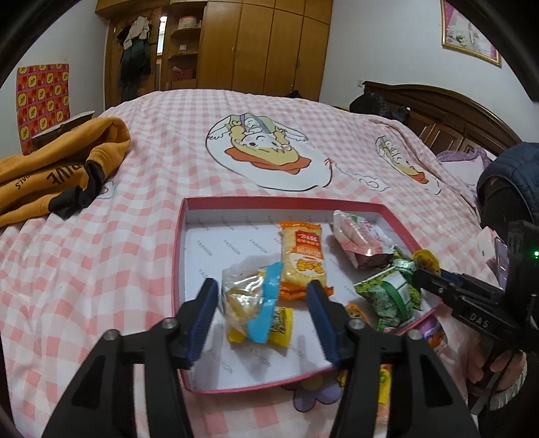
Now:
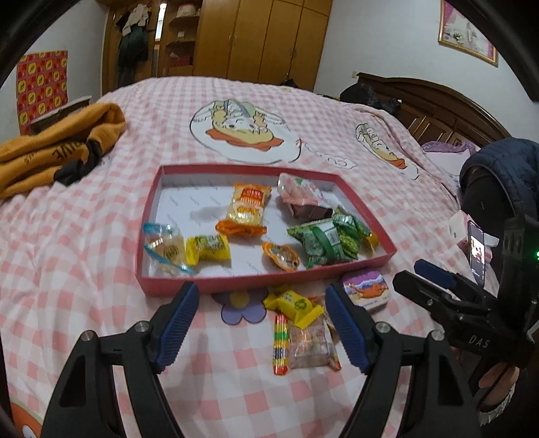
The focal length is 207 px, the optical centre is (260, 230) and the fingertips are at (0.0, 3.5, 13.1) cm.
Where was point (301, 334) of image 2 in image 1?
[383, 410]
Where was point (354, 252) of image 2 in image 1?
[418, 303]
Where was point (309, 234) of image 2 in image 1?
[382, 293]
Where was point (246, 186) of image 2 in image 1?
[295, 226]
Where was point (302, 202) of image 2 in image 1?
[368, 252]
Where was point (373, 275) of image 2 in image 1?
[433, 323]
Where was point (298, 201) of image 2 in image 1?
[363, 250]
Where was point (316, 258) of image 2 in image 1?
[389, 320]
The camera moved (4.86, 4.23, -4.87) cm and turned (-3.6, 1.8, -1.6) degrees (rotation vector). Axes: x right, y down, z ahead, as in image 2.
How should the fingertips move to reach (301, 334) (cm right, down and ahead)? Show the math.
In image 1: (383, 410)
Lens distortion: too large to triangulate
Estimated depth ≈ 14.1 cm
Right of the camera ≈ 3.1 cm
Down from the camera ≈ 7.9 cm
From the fingertips = (right, down, depth) - fingertips = (3.1, 7.9, 14.1) - (0.0, 3.5, 13.1) = (3.1, 4.4, 1.0) cm
Between the fingers? no
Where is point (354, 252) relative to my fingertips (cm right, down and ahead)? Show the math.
In image 1: (418, 303)
Lens distortion: too large to triangulate
Estimated depth ≈ 21.3 cm
Right of the camera ≈ 10.5 cm
Down from the camera ≈ 2.5 cm
From the fingertips = (right, down, depth) - fingertips = (10.5, 2.5, 21.3) - (0.0, 3.5, 13.1) = (10.5, -1.0, 8.2) cm
Between the fingers? no
